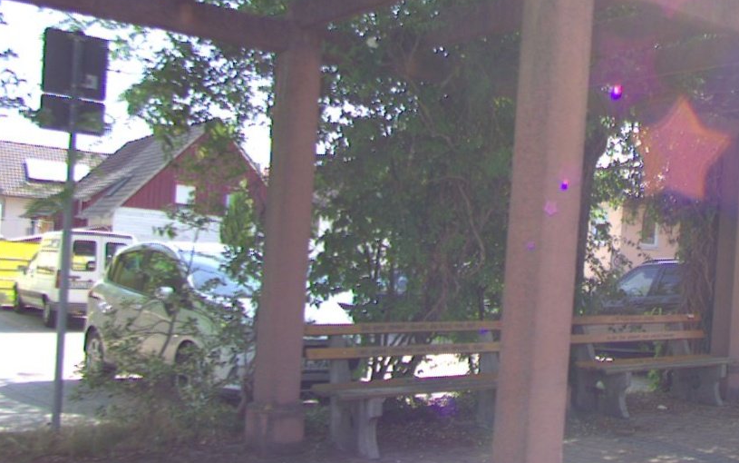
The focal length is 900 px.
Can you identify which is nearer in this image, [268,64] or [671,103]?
[268,64]

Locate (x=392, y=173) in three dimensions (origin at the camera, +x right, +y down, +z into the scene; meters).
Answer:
(0.19, -0.40, 6.69)

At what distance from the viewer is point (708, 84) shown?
302 inches

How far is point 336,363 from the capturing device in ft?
45.8

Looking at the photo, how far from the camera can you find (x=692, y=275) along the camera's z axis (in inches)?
338

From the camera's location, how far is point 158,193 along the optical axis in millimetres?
6334

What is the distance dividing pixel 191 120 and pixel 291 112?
0.93m

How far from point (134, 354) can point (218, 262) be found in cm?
99

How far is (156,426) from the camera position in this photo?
606 centimetres

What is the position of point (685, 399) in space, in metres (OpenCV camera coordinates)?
(3.11, 1.59, 8.47)

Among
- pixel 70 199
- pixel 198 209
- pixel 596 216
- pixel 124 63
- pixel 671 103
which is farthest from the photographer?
pixel 596 216

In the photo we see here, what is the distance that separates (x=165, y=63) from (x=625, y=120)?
15.0ft

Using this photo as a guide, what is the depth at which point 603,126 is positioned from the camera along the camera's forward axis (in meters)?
8.36

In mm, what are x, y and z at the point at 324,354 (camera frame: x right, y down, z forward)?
(-744, 2050, 15739)

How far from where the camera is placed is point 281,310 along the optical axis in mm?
6611

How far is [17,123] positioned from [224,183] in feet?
5.62

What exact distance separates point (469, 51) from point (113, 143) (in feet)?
11.7

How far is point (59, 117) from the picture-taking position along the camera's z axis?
656 centimetres

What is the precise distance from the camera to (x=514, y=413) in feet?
25.5

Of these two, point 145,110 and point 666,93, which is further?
point 666,93

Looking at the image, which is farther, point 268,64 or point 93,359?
point 93,359

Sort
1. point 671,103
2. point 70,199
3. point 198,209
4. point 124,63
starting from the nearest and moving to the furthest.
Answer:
point 198,209
point 70,199
point 124,63
point 671,103

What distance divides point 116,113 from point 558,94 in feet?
11.5
